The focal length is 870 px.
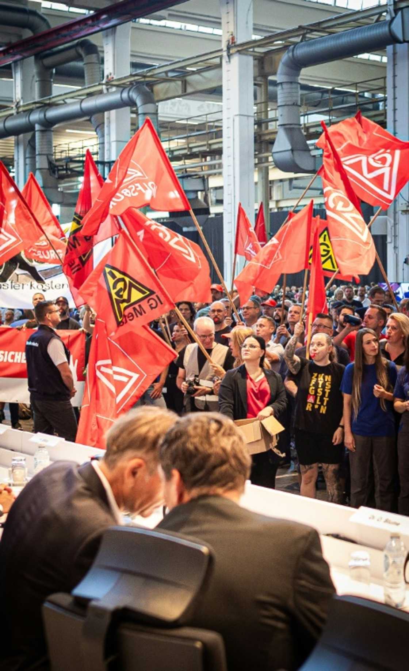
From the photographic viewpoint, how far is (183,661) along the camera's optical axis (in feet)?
5.54

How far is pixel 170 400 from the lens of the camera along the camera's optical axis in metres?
9.30

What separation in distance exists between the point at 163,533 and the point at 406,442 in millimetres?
4820

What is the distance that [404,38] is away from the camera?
14805 millimetres

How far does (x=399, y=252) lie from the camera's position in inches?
658

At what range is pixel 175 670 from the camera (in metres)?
1.70

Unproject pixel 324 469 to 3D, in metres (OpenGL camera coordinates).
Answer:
(0.96, -1.07, -6.99)

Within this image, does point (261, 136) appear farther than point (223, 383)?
Yes

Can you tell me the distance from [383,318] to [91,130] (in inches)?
975

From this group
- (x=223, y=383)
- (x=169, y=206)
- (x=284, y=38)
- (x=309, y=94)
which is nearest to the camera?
(x=223, y=383)

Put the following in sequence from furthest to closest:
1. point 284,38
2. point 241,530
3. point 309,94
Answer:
point 309,94
point 284,38
point 241,530

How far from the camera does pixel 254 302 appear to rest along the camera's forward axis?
9602 millimetres

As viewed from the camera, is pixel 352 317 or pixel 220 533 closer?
pixel 220 533

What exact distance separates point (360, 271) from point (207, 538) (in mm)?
5978

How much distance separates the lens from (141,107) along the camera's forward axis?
781 inches

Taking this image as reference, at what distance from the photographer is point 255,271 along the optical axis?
9.65 meters

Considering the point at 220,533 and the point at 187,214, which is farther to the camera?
the point at 187,214

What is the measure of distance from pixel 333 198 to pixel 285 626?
660 centimetres

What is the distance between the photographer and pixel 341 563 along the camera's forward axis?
13.0ft

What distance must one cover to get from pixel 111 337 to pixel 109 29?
1579cm

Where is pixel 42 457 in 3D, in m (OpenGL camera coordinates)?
(-1.09, -0.81, -5.85)

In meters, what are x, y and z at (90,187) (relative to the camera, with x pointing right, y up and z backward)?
(-1.24, 1.60, -9.51)

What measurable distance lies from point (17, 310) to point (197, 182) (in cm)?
1196
